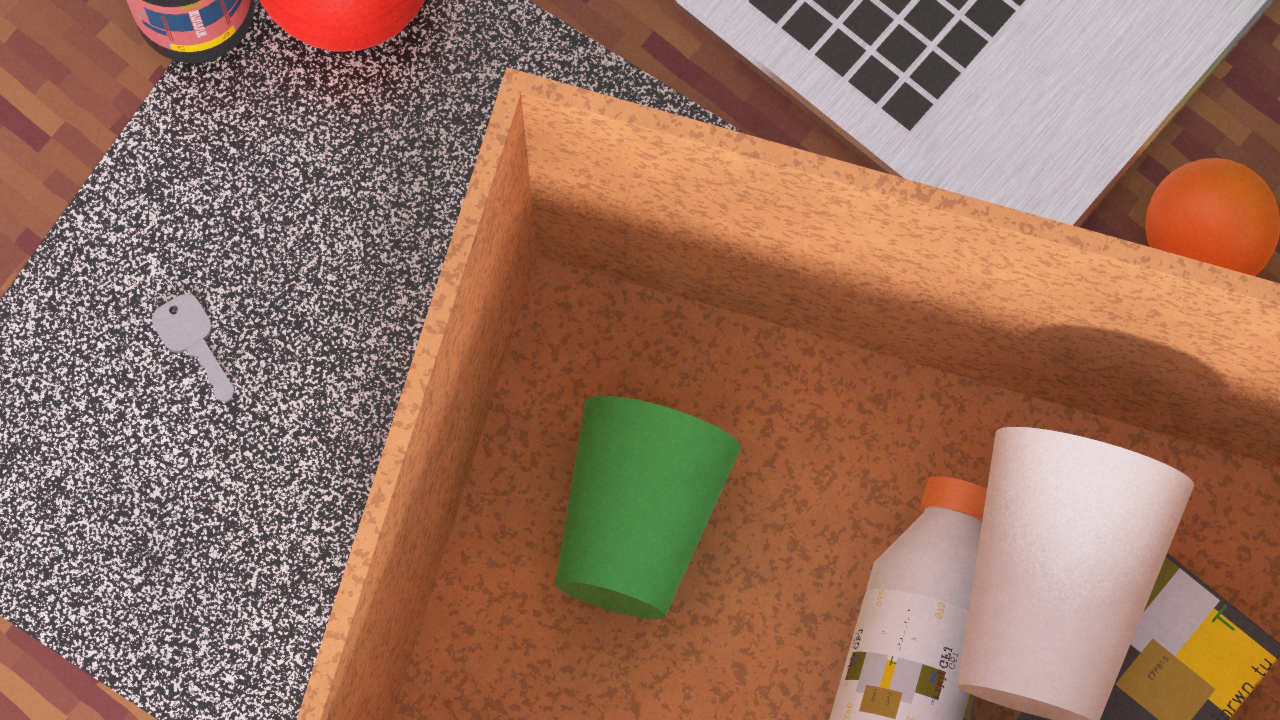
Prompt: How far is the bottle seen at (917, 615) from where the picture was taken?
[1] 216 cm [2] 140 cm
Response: [2]

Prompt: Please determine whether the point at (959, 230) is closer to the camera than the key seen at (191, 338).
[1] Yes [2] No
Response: [1]

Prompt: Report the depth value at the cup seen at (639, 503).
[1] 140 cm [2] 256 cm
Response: [1]

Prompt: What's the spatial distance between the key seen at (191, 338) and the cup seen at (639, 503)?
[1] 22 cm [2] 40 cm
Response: [1]

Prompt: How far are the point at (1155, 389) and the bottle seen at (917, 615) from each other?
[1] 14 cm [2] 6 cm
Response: [1]

